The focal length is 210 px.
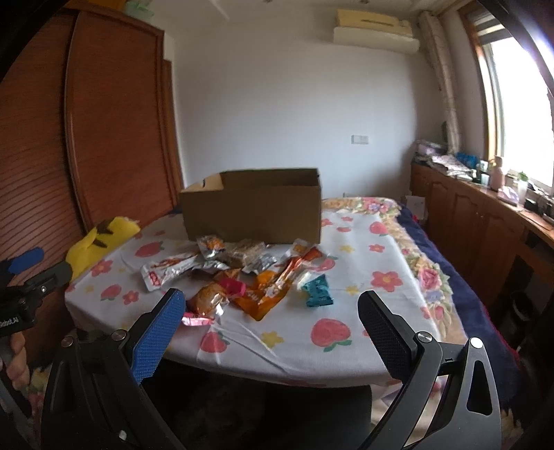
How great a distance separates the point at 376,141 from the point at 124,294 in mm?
2243

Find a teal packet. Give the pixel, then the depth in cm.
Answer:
(317, 290), 28.2 cm

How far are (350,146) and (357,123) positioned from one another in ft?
0.815

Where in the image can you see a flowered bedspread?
[432, 270]

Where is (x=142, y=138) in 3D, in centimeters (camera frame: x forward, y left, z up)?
(97.7, 73.1, 51.8)

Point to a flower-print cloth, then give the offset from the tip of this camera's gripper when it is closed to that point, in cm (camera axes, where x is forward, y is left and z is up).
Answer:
[347,311], offset (13.0, -10.1, -7.4)

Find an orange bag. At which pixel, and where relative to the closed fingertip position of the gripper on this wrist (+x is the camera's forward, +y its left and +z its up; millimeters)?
(266, 294), offset (154, 7, -53)

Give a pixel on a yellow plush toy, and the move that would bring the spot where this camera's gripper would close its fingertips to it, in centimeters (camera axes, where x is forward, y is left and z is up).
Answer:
(100, 242), offset (50.2, 65.9, -1.4)

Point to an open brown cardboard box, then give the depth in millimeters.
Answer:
[252, 215], 429 millimeters

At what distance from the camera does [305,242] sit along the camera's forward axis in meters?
0.374

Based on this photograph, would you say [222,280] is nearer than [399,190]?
Yes

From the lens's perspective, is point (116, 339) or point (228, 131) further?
point (228, 131)

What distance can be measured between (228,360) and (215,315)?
0.070 meters

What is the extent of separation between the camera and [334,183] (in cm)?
210.2

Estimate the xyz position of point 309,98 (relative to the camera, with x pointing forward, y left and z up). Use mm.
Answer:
(1768, -367, 1266)

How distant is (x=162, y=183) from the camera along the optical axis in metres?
1.207

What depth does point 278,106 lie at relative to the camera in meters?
1.850

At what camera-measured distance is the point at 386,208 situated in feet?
4.043

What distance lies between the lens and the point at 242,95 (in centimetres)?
184.6

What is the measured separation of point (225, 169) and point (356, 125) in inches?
56.70

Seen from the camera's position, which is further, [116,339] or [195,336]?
[195,336]

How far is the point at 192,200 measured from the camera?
43.7 cm

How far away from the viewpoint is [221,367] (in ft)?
0.648
